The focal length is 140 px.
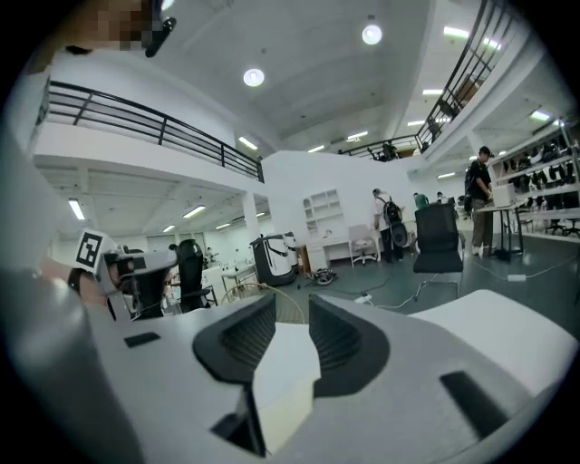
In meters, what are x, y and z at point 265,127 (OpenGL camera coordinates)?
(-1.097, 4.393, -5.118)

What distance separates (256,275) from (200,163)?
8.901 feet

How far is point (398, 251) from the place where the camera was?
2.38 m

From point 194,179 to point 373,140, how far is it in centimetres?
958.4

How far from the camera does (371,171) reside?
10.047ft

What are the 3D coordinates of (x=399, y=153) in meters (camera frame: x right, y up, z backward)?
(4.303, 2.928, -4.127)

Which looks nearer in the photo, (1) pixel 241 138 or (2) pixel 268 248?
(2) pixel 268 248

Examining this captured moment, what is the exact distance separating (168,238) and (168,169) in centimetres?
581.1

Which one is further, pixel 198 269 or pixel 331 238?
pixel 331 238

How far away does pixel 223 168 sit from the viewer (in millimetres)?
2837

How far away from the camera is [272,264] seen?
2767 millimetres

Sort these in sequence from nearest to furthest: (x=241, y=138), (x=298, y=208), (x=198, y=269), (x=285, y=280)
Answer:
(x=198, y=269) < (x=285, y=280) < (x=298, y=208) < (x=241, y=138)

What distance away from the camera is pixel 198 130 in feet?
8.00

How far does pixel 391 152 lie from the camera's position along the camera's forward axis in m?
4.23

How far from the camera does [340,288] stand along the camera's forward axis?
2039 mm

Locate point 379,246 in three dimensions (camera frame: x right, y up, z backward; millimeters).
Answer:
(2172, -449, -2961)

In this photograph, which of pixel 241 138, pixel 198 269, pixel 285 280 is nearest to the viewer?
pixel 198 269

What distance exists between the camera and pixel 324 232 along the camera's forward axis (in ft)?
11.42

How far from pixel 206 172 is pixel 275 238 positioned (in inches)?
79.44

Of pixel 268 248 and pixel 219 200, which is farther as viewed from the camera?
pixel 219 200

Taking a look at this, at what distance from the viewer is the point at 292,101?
4.28m

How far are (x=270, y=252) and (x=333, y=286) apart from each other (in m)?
1.41

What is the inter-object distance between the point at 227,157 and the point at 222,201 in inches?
66.12
